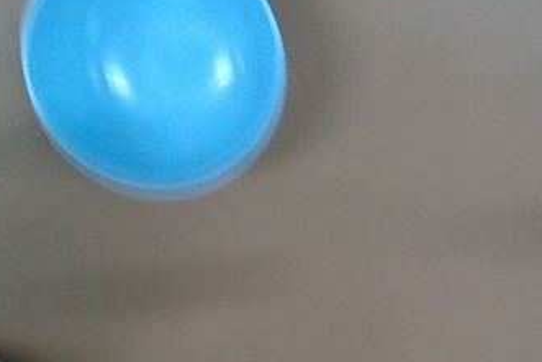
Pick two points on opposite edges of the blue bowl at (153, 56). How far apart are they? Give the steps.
Real span ≈ 13.5 cm
Opposite edges: (25, 72), (282, 47)
Span in the image = √((282 - 25)² + (72 - 47)²) = 258 px
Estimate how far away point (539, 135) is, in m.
0.406
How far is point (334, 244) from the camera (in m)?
0.418
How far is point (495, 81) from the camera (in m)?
0.396
